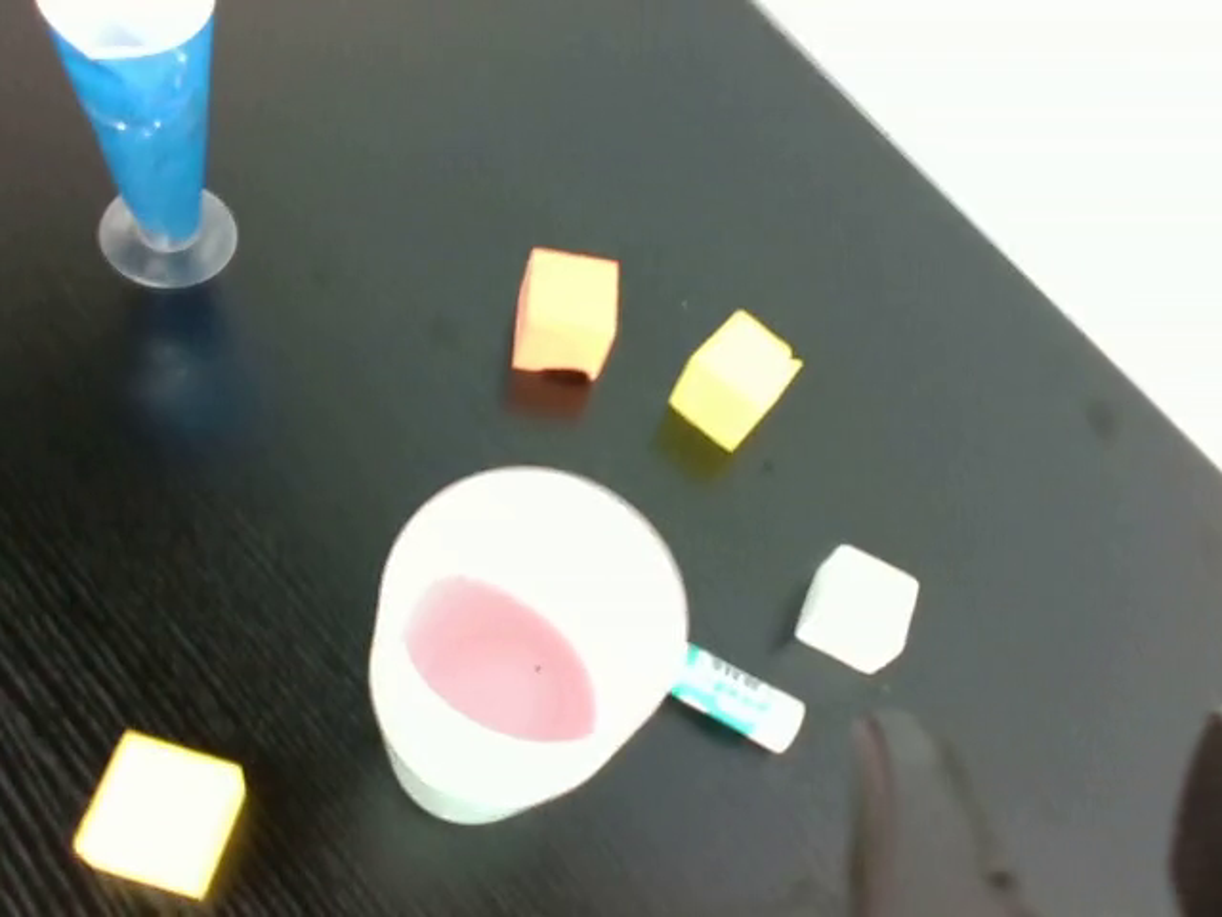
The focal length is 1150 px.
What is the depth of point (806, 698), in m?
0.444
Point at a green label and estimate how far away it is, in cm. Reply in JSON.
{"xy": [736, 698], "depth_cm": 42.8}
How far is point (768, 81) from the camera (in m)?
0.598
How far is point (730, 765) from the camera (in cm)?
42.2
